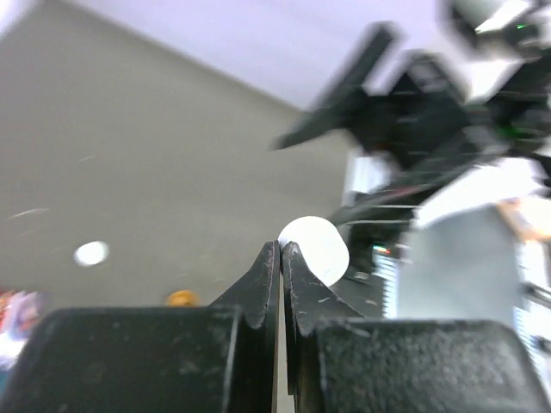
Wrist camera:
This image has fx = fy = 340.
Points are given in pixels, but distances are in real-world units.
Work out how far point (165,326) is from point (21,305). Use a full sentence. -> In the real scene, point (165,326) and point (21,305) are separated by 519 mm, point to point.
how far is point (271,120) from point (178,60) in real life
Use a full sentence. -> The Euclidean distance from point (178,60) to point (271,120) measures 233 mm.
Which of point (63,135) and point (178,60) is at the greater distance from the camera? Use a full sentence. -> Of point (63,135) and point (178,60), the more distant from the viewpoint is point (178,60).
